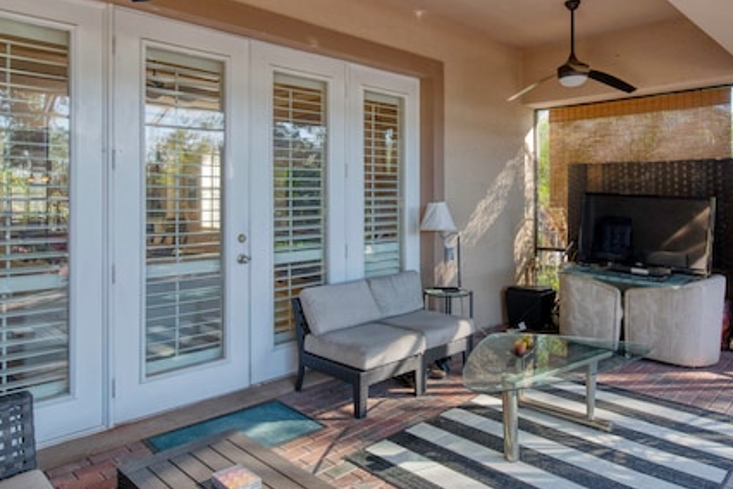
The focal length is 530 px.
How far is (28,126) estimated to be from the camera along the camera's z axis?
280 centimetres

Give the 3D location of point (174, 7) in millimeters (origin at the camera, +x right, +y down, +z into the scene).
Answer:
(-1166, -1442, 3118)

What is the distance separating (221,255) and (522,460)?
7.41ft

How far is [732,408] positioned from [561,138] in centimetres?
327

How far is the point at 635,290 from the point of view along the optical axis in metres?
4.59

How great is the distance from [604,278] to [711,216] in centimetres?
104

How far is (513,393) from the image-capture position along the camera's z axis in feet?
9.21

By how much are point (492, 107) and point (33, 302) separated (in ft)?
14.6

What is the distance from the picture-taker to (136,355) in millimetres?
3321

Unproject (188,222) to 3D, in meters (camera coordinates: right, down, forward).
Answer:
(-1.17, -0.15, 3.51)

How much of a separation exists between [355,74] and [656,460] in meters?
3.39

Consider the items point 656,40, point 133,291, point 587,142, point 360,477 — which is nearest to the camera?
point 360,477

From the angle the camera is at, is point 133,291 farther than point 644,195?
No

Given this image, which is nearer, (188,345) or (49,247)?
(49,247)

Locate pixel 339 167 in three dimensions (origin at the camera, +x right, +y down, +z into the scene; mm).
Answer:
(-219, -641, 4327)

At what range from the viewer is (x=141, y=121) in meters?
3.20

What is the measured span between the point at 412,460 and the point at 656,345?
274 cm

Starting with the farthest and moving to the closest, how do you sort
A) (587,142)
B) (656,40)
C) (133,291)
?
(587,142), (656,40), (133,291)

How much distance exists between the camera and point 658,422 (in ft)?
10.8

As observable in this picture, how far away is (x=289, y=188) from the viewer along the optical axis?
4.03 m

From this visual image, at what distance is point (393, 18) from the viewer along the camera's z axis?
444 centimetres

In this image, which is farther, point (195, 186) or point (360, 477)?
point (195, 186)

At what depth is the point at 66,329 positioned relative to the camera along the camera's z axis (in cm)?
303
